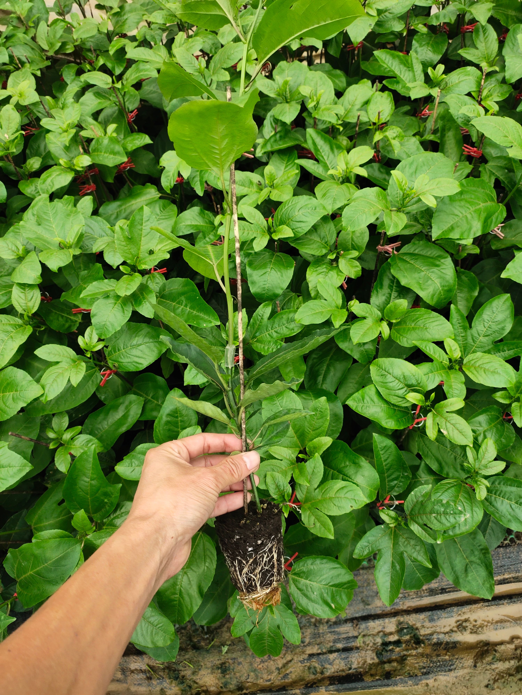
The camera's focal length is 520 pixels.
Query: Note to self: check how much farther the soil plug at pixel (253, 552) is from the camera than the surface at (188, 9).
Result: approx. 6.8 cm
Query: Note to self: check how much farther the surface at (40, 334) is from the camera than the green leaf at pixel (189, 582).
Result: approx. 9.3 cm
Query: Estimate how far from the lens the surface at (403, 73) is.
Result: approx. 60.4 cm
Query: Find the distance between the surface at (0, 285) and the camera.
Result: approx. 58.3 cm
